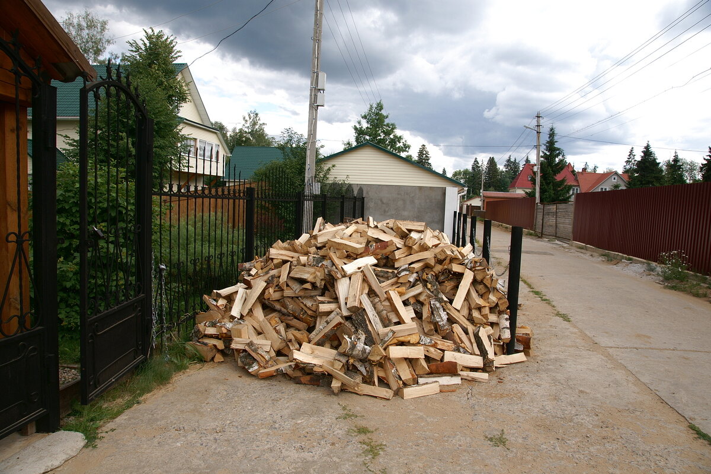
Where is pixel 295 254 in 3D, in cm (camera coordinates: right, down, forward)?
(-72, 21, 552)

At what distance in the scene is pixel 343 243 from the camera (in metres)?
5.40

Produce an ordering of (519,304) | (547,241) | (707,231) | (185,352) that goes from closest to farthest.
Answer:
(185,352) < (519,304) < (707,231) < (547,241)

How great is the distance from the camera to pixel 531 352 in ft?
17.3

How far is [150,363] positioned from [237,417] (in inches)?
49.8

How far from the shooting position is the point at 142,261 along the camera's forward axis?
4.28 meters

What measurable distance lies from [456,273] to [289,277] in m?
1.96

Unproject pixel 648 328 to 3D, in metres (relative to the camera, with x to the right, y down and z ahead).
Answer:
(4.20, 1.31, 6.55)

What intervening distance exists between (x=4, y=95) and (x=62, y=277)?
212cm

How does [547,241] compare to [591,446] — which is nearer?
[591,446]

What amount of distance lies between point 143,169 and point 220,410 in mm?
2246

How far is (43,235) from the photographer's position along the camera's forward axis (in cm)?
298

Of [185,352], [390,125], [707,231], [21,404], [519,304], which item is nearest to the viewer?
[21,404]

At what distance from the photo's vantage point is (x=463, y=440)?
337 cm

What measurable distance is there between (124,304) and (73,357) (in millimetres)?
1038

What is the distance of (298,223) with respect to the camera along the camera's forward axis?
7801 mm

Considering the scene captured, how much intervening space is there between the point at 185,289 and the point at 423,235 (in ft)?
9.94

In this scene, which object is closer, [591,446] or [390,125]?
[591,446]

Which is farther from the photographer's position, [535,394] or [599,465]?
[535,394]

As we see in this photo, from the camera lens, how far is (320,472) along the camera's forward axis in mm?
2896

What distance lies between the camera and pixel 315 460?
9.95ft

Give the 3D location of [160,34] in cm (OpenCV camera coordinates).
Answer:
(-795, -825, 1866)

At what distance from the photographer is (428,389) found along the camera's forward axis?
418 centimetres
